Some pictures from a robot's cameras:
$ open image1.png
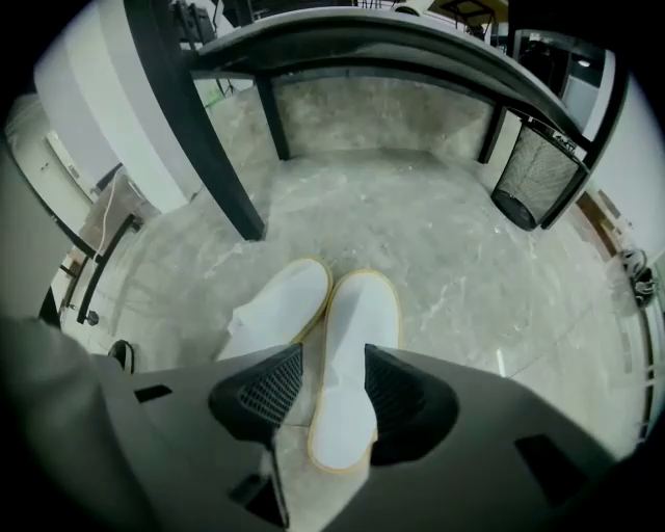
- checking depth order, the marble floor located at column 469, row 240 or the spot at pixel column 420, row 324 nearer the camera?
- That's the spot at pixel column 420, row 324.
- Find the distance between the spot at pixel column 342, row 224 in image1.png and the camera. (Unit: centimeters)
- Estimated at 30.2 cm.
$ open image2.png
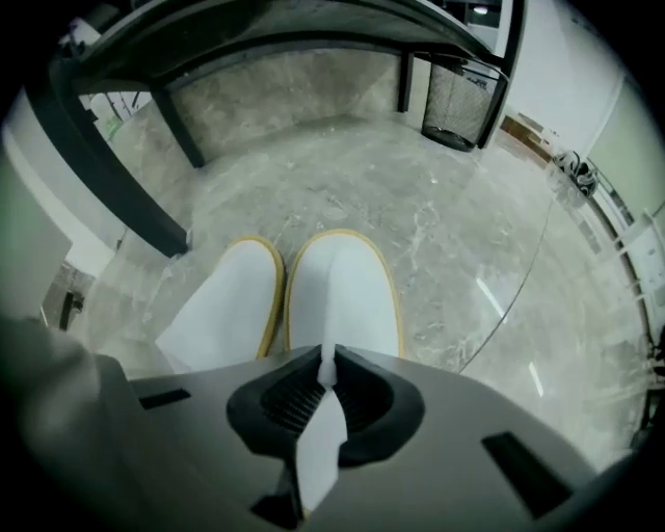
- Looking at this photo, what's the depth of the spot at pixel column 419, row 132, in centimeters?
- Roughly 33.9 cm from the viewpoint.
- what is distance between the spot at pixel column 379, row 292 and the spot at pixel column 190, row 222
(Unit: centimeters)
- Approximately 32.1 cm.
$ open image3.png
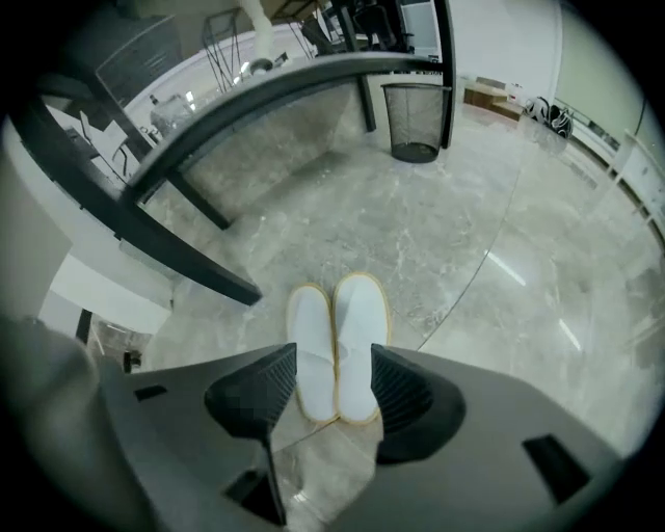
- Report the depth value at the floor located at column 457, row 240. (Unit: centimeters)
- 27.9 cm or so.
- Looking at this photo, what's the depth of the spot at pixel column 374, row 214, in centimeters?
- Close to 35.7 cm.
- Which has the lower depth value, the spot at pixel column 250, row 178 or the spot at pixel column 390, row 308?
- Should be the spot at pixel column 390, row 308.
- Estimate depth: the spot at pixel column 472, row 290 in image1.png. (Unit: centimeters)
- 20.0 cm or so.
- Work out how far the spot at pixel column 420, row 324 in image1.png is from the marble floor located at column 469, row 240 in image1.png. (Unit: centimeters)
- Somewhere around 20.0 cm.
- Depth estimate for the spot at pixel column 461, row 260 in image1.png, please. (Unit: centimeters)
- The depth is 22.7 cm.
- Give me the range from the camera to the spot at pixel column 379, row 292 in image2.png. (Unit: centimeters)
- Somewhere near 13.6 cm.
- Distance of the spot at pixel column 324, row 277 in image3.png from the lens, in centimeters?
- Roughly 31.8 cm from the viewpoint.
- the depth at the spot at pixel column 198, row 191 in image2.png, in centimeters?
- About 26.3 cm from the camera.
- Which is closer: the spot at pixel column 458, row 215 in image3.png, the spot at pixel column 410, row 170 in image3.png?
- Should be the spot at pixel column 458, row 215 in image3.png.
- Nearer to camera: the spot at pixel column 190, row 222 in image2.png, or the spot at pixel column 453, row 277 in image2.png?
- I'd say the spot at pixel column 453, row 277 in image2.png.
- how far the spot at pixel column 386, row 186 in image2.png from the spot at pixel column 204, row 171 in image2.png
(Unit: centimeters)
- My estimate is 45.7 cm.
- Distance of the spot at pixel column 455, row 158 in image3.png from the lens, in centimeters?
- The camera is 39.7 cm from the spot at pixel column 455, row 158 in image3.png.
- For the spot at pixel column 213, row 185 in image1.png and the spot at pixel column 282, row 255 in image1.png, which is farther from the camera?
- The spot at pixel column 282, row 255 in image1.png is the more distant one.
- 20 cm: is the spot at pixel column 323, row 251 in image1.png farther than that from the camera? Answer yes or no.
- Yes
